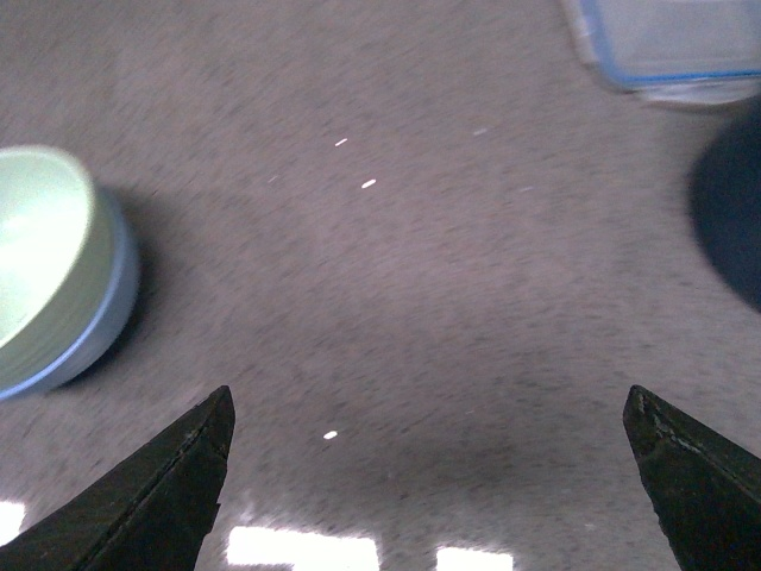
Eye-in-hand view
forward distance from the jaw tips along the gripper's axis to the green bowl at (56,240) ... 17.3 centimeters
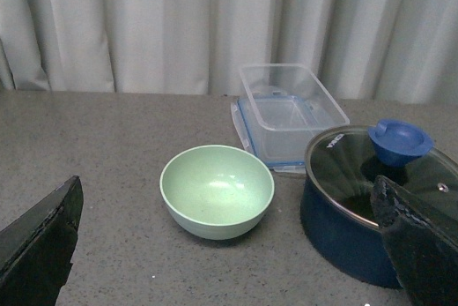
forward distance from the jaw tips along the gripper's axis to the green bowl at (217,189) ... 27.0 centimeters
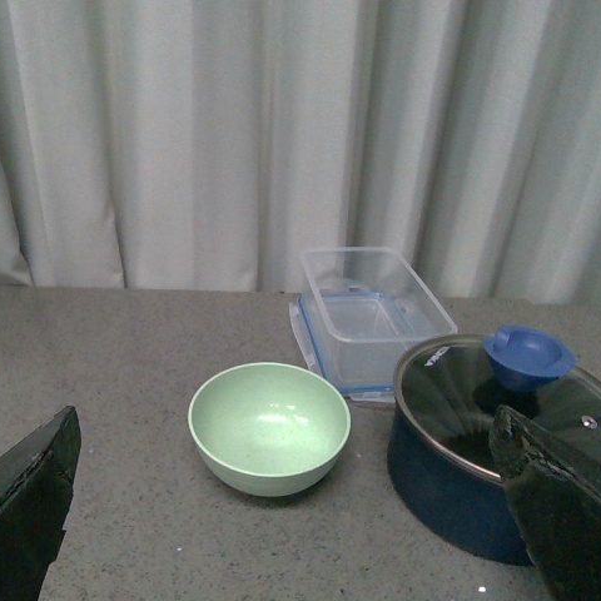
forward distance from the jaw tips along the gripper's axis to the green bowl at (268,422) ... 27.3 centimeters
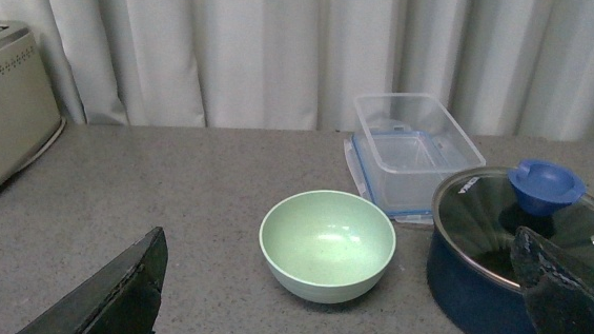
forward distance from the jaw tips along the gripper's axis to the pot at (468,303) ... 16.5 centimeters
